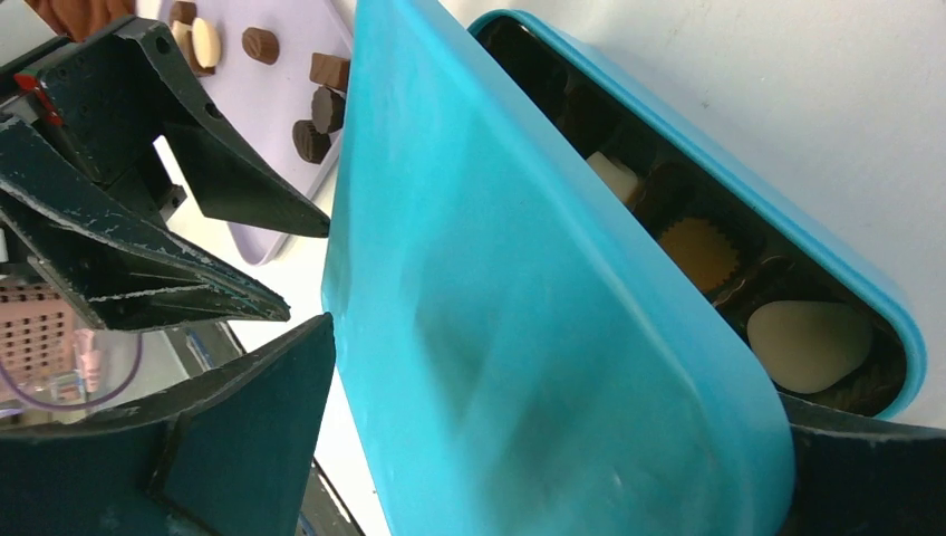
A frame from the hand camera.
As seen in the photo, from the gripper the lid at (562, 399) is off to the right.
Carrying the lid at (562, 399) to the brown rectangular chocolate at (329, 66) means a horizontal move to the left in the frame.
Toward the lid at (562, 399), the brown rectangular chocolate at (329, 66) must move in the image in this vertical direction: down.
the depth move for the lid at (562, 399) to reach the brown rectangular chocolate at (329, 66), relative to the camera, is farther
